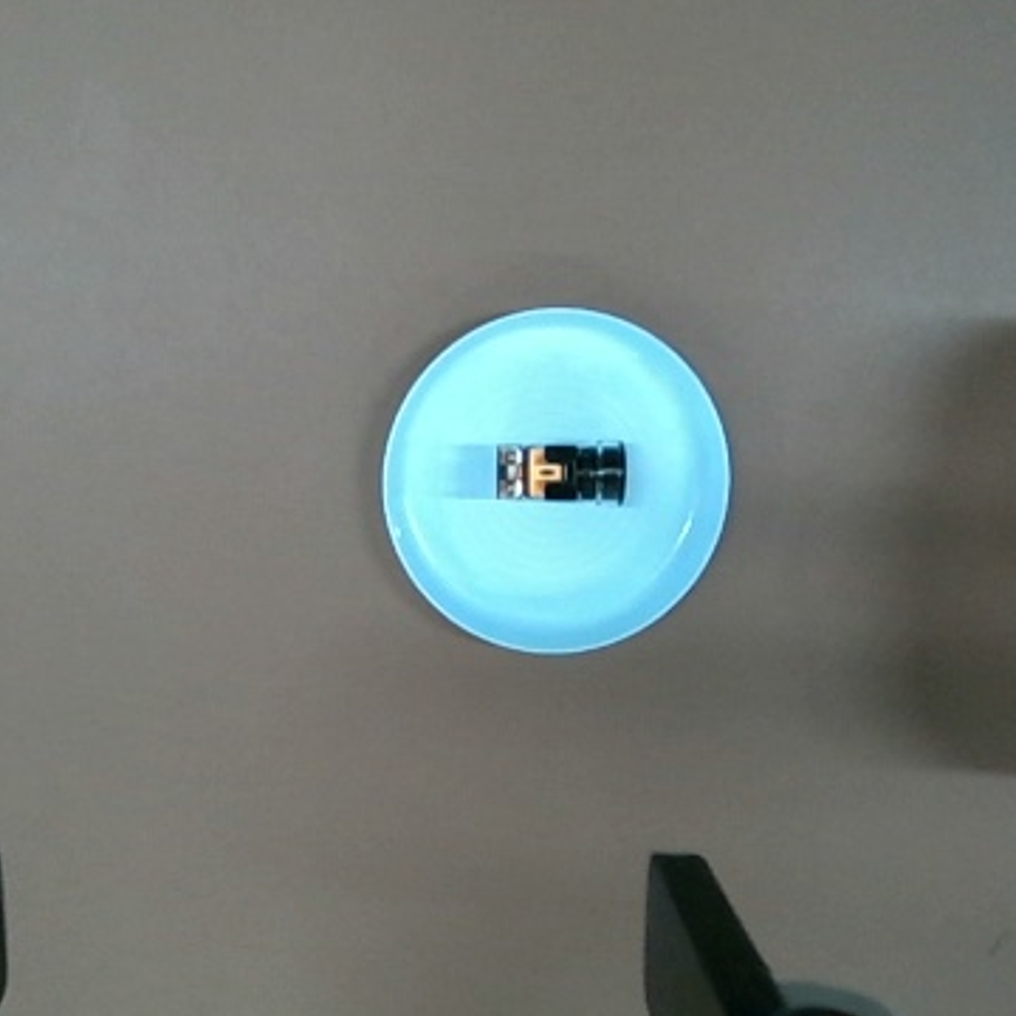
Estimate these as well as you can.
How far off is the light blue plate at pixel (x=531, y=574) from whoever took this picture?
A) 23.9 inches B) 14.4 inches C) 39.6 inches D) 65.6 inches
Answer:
A
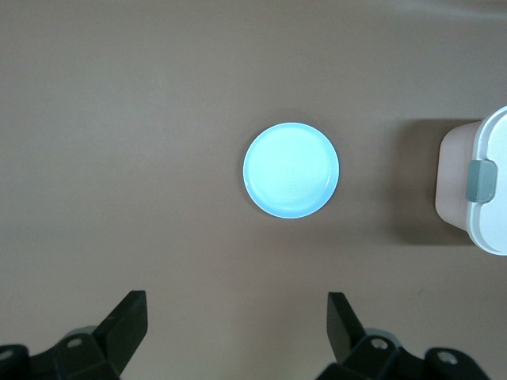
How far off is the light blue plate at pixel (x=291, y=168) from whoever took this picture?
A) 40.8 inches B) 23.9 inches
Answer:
B
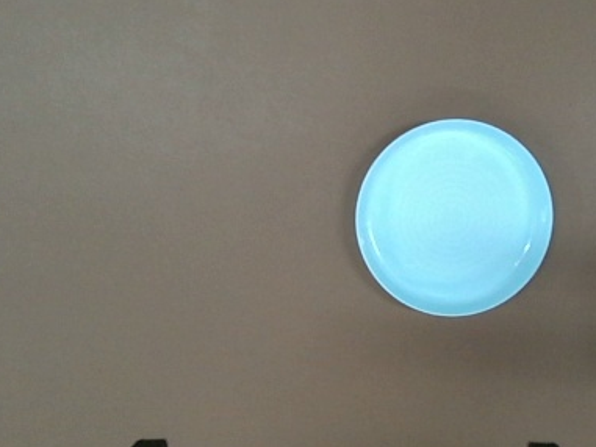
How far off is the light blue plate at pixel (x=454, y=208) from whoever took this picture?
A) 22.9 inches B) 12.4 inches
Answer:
A
